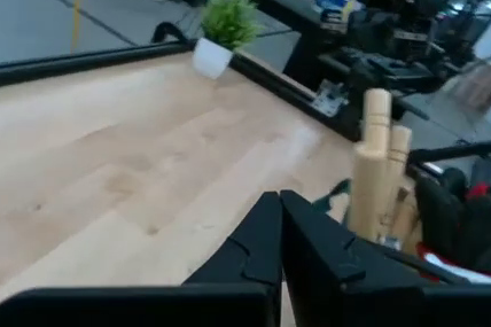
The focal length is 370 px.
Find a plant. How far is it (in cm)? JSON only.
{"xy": [231, 28], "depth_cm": 66.9}
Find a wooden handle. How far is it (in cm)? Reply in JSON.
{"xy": [368, 188], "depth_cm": 20.3}
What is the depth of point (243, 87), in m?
0.763
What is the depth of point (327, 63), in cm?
110.0
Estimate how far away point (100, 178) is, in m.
0.371
